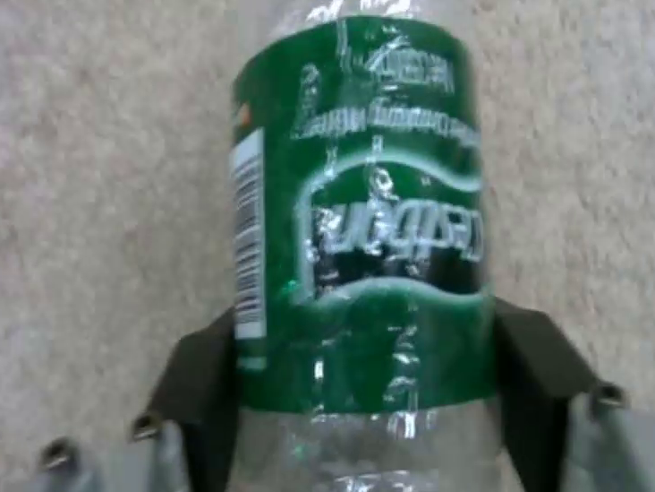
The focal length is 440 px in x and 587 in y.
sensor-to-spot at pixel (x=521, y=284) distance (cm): 14.8
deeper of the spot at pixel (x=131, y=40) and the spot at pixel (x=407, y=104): spot at pixel (x=131, y=40)
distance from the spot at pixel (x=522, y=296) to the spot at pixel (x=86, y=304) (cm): 13.6
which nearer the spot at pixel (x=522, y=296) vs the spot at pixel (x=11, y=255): spot at pixel (x=11, y=255)
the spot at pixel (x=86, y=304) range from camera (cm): 12.5
